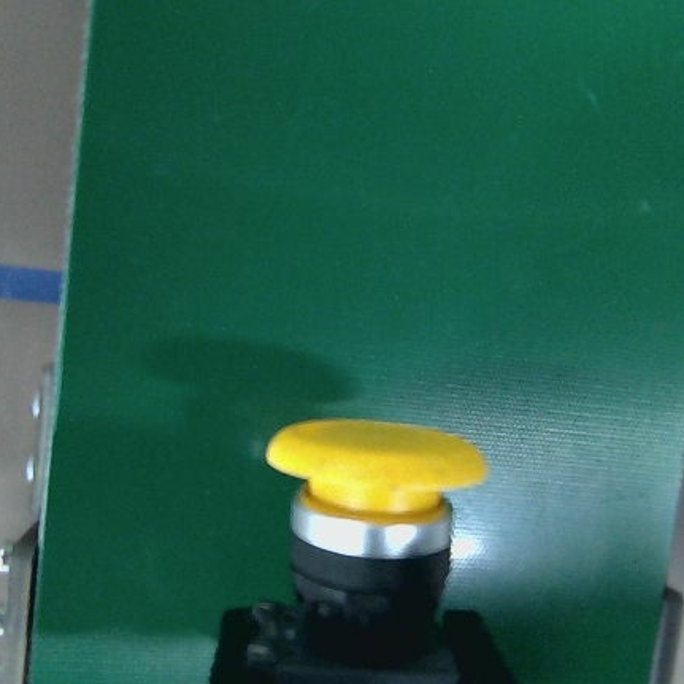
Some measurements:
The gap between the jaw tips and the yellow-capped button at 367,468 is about 2.0 in.
